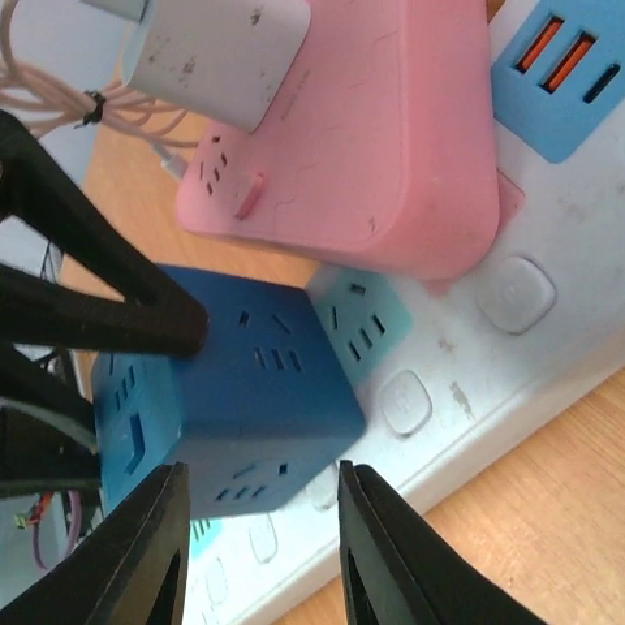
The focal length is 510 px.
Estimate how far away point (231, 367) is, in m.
0.137
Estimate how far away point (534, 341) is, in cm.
11.2
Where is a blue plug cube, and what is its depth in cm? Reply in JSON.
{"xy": [259, 410], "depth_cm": 13.2}
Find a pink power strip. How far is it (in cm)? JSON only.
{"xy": [366, 166], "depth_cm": 11.6}
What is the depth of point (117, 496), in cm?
14.6
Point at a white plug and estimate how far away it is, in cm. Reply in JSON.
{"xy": [214, 57], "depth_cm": 14.0}
